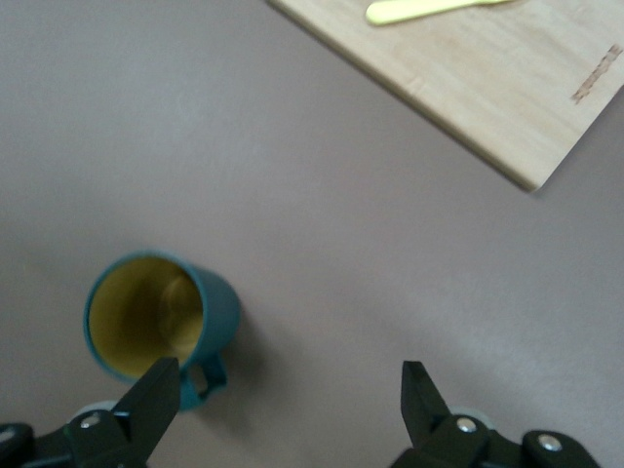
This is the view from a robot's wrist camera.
Input: Measure how far the board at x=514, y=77 sits above or below the gripper's centerline in the wrist view.
Output: Up by 194 mm
Input: Distance of the cup from the gripper fingertips?
Output: 209 mm
Input: How far forward is the board, measured from the fingertips along where the gripper points?
Output: 199 mm
